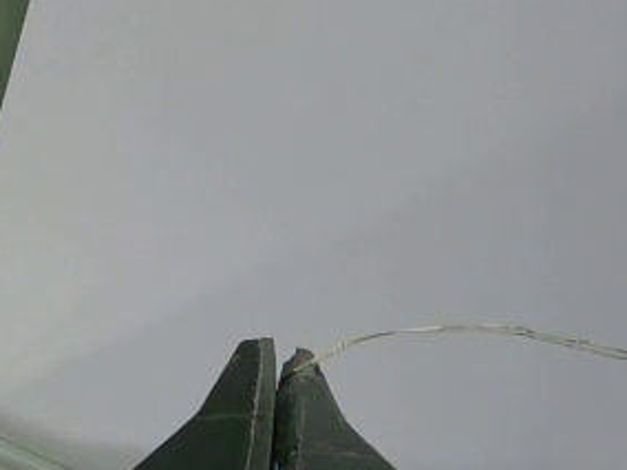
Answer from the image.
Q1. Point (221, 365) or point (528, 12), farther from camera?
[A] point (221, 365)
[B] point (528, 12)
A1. A

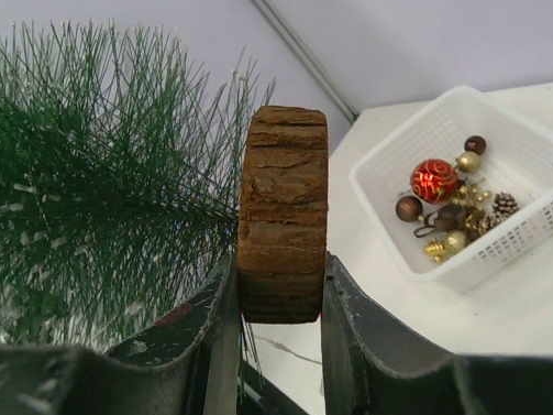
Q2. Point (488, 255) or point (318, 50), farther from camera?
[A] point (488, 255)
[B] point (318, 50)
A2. B

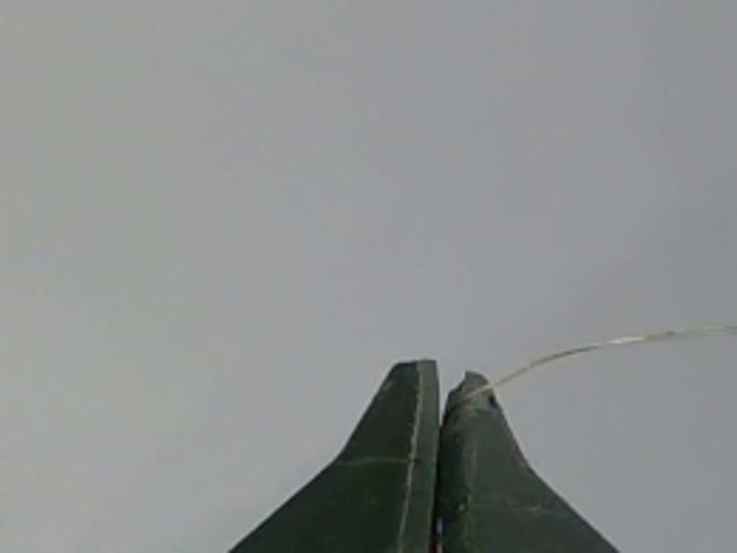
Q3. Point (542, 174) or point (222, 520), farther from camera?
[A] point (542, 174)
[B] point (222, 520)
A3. B

